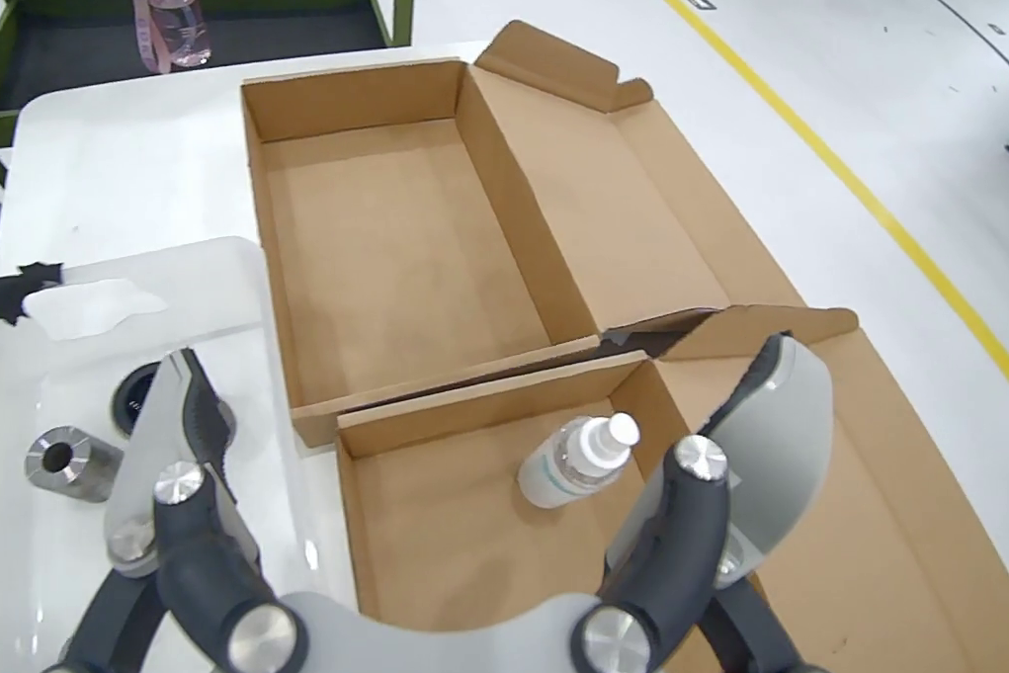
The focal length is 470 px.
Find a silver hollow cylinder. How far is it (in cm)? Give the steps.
Pixel: (66, 459)
Edge pixels: (61, 494), (82, 430)
Span in pixels = √((82 - 61)² + (494 - 430)²) = 67 px
Actual span ≈ 3.8 cm
Distance = focal length × actual span / span in pixels = 470 × 3.8 / 67 = 26.7 cm
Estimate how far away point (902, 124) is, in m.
1.81
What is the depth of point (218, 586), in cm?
6.9
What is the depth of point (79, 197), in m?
0.42
